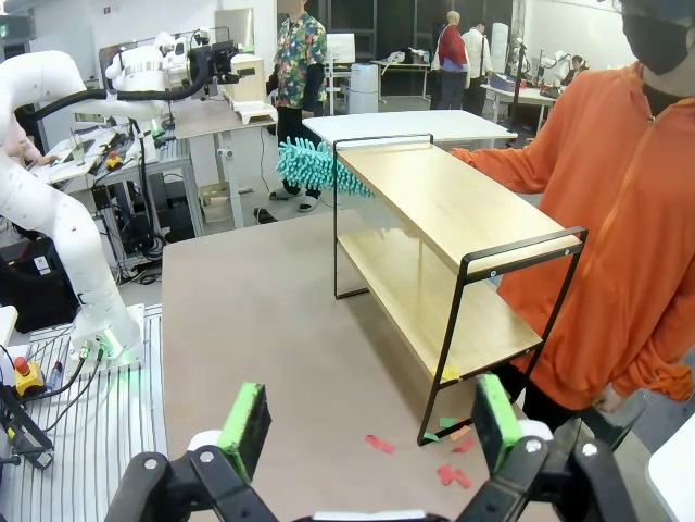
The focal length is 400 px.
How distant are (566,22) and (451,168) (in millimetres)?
4989

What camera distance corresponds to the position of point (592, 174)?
48.0 cm

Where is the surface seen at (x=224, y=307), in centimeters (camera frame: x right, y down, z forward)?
(-26.2, 8.0, 89.0)

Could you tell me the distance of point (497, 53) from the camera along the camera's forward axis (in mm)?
4355

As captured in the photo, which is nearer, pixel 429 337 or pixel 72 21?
pixel 429 337

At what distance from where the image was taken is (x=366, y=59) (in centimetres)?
497.1

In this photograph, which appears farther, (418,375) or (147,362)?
(147,362)

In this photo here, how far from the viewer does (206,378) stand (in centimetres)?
72.3

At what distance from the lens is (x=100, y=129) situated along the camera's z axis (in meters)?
2.951

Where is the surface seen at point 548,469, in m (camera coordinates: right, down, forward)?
(0.055, 0.051, 0.084)

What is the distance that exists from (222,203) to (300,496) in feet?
8.576

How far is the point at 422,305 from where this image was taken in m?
0.602

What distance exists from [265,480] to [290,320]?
363 mm

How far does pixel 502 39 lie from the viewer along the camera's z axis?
4216 mm

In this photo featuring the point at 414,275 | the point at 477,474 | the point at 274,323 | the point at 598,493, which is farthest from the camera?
the point at 274,323

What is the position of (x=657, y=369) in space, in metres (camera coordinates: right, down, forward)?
(0.477, 0.144, 0.439)

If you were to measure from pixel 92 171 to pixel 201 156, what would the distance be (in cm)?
131.7

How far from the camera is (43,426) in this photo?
740 mm

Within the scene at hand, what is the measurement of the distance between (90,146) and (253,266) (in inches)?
94.53

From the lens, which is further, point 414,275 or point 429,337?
point 414,275

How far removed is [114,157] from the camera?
2.208 metres

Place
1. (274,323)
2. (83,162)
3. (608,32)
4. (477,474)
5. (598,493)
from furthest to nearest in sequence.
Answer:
(608,32), (83,162), (274,323), (477,474), (598,493)

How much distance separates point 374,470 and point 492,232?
383mm
